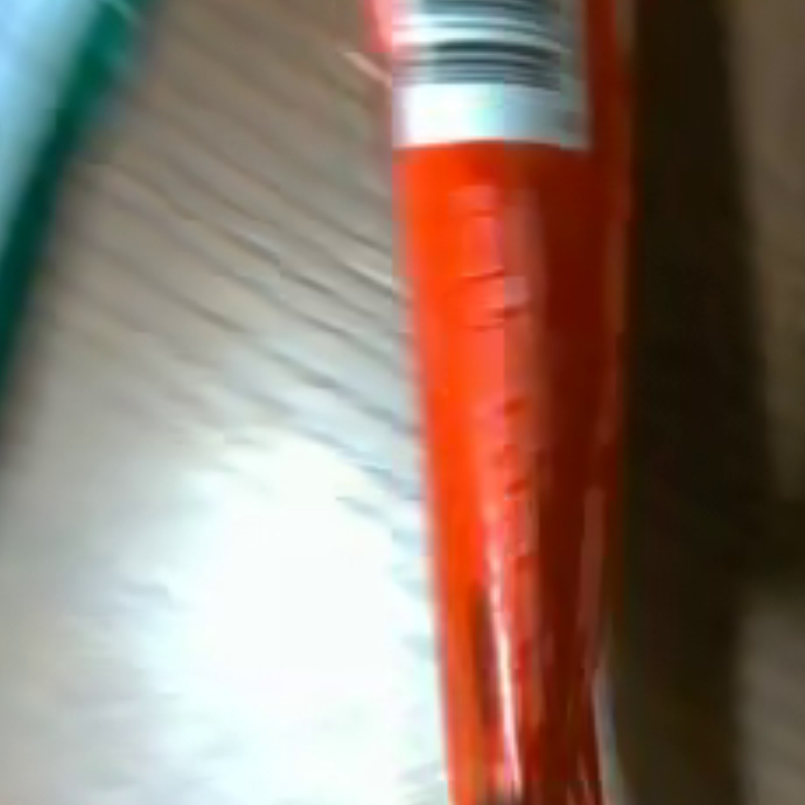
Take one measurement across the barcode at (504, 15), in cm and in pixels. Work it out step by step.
True size ≈ 1.4 cm
Edge pixels: (397, 15), (579, 15)
Size in the image = 579 - 397 = 182 px
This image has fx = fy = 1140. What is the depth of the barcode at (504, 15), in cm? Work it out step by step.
Depth = focal length · true size / size in the image = 1140 · 1.4 / 182 = 8.8 cm
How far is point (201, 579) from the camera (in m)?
0.129
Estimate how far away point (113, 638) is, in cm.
13.4
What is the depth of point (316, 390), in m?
0.120
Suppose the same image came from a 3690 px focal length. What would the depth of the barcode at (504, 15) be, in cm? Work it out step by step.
Depth = focal length · true size / size in the image = 3690 · 1.4 / 182 = 28.4 cm
